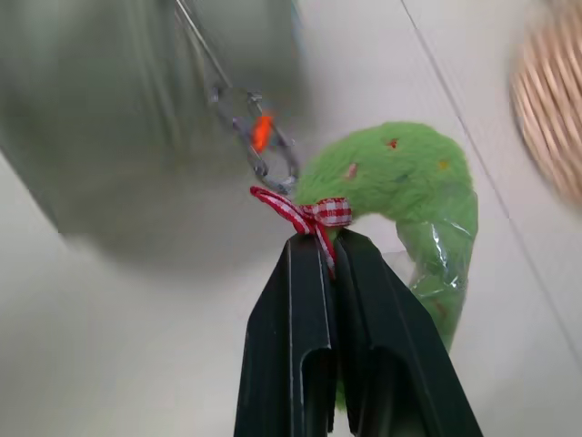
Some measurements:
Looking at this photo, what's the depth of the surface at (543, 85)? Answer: 28.6 cm
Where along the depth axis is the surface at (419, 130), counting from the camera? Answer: 10.1 cm
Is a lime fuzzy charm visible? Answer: yes
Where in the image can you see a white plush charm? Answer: not in frame
